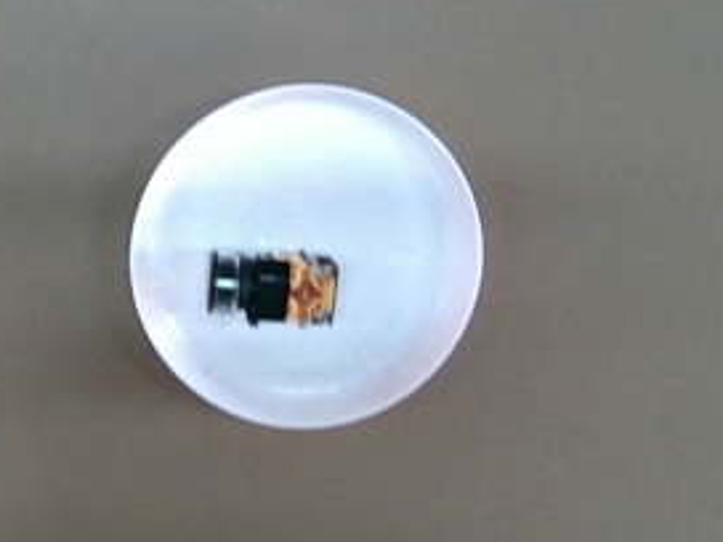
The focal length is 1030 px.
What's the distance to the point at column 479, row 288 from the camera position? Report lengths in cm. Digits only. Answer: 58.2
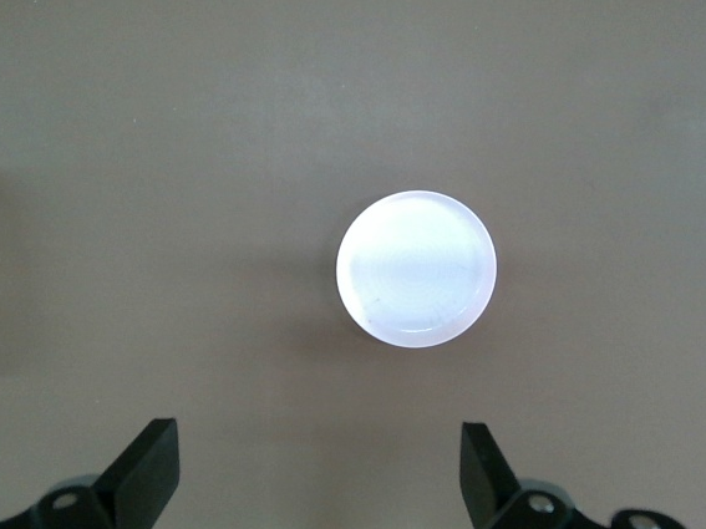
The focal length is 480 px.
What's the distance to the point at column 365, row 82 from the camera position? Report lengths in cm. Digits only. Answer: 54.1
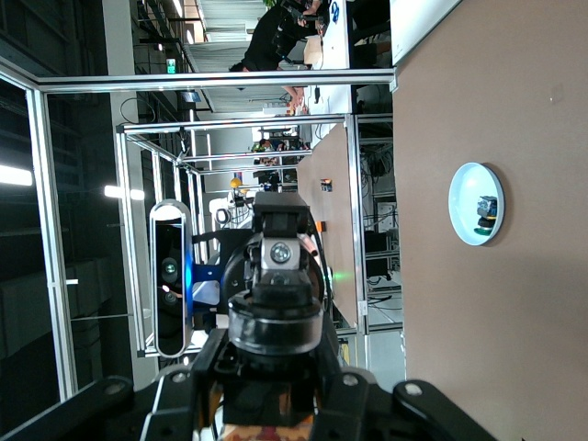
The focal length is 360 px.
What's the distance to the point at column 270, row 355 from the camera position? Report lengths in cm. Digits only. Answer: 12.9
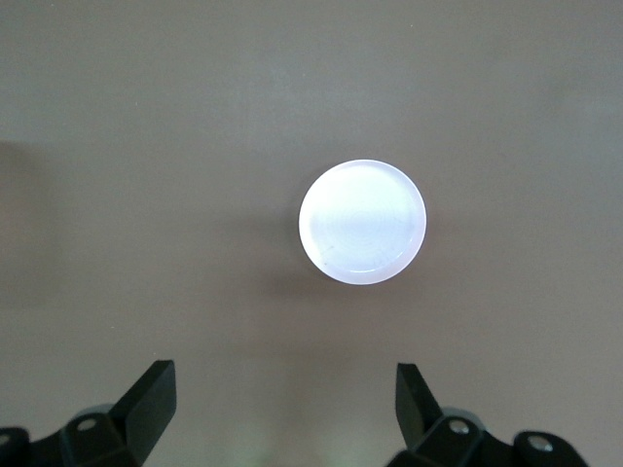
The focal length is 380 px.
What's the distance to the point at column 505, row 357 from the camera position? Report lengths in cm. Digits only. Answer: 60.9
